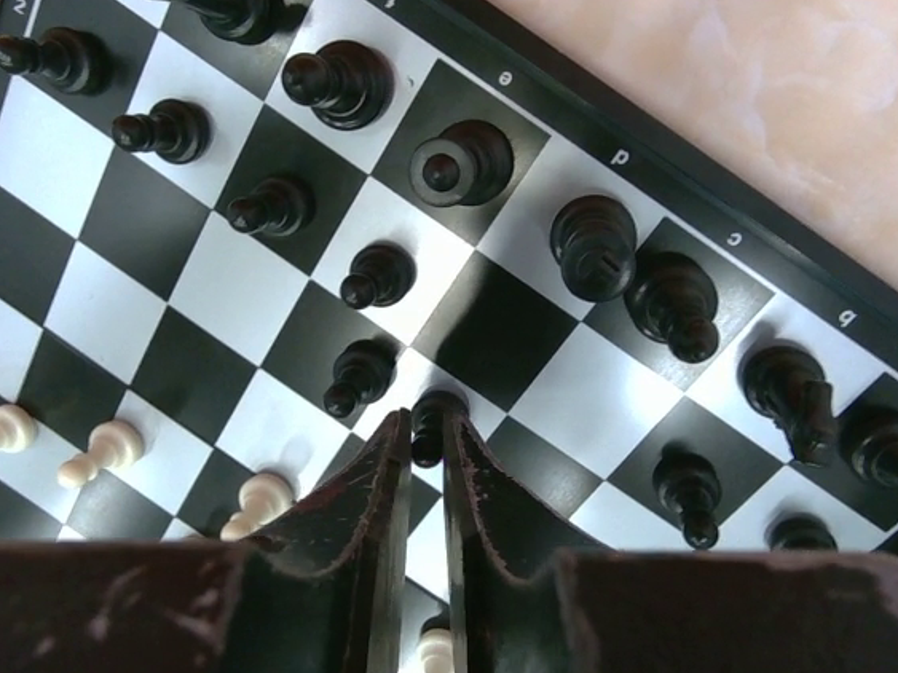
Prompt: With the gripper camera fixed, should the black pawn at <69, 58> be shifted right or left to centre it horizontally?
Response: right

Prompt: Are my jaws positioned on the left of the black-and-white checkered board at <104, 297>? (Y/N)
Response: N

Prompt: In the picture, does the path from the black pawn to the black-and-white checkered board at <104, 297> go down or up?
Response: down

